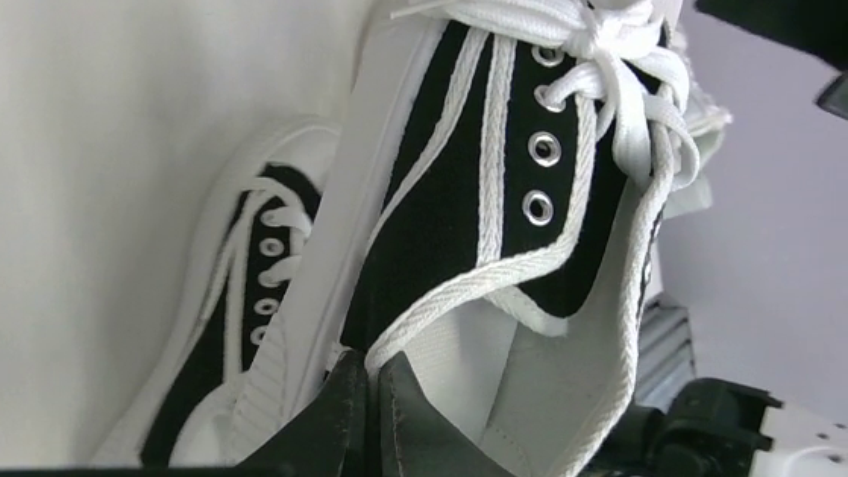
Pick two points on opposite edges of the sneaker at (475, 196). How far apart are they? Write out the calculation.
Real size ~ 8.3 cm
Edges: (337, 155), (650, 248)
Apparent size = sqrt((650 - 337)**2 + (248 - 155)**2) = 327 px
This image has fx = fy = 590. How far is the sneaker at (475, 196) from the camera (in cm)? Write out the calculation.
Depth = focal length * real size / apparent size = 590 * 8.3 / 327 = 15.0 cm
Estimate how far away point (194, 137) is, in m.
0.299
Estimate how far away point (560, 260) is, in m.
0.141
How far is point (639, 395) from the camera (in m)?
0.668
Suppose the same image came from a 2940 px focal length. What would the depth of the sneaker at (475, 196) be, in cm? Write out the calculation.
Depth = focal length * real size / apparent size = 2940 * 8.3 / 327 = 74.6 cm
